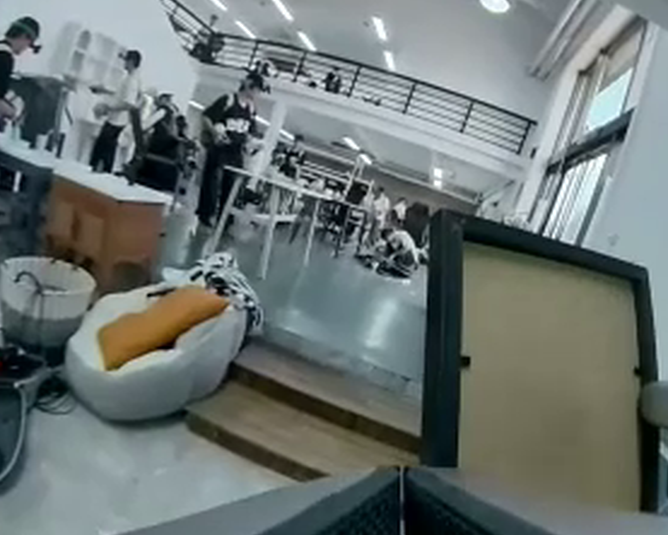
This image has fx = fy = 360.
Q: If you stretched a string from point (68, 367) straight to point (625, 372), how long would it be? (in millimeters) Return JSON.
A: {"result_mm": 1763}
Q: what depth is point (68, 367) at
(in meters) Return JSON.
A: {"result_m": 1.340}
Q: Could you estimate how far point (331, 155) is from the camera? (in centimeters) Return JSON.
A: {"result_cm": 745.7}
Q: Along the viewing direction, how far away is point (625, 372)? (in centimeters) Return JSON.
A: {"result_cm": 16.1}
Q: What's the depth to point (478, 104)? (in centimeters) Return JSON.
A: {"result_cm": 652.1}
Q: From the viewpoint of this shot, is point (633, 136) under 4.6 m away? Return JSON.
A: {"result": true}
